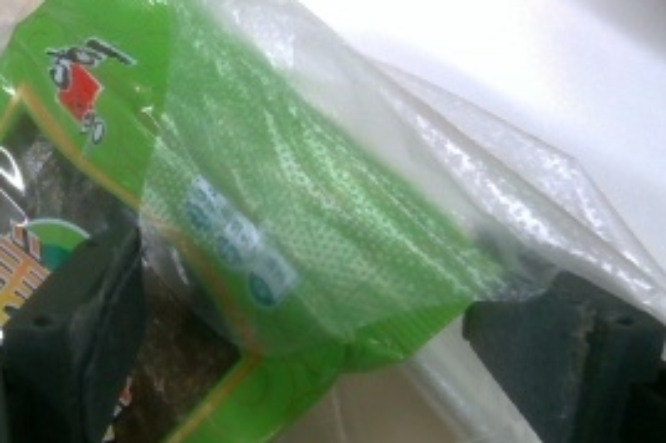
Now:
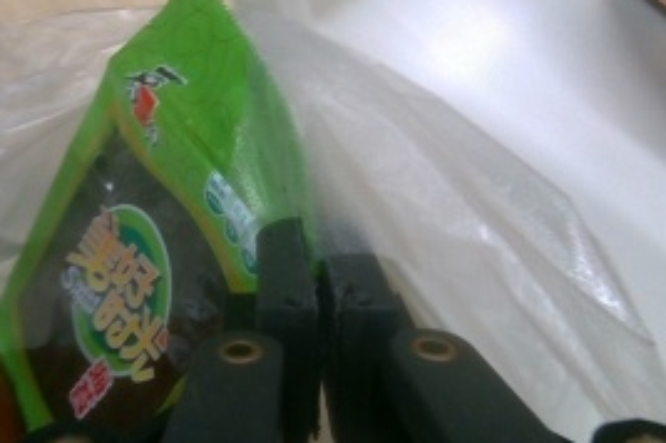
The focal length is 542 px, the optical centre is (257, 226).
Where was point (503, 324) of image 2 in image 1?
hidden
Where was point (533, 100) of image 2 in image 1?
out of view
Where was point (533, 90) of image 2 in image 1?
out of view
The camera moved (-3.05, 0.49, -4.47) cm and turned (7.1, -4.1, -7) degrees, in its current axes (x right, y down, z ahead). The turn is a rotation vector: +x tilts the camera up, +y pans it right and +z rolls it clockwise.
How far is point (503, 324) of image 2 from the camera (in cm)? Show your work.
Match in image 1: hidden, so can't triangulate
Depth ≈ 15.8 cm
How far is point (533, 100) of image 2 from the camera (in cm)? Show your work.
Match in image 1: out of view, so can't triangulate
Depth ≈ 20.1 cm
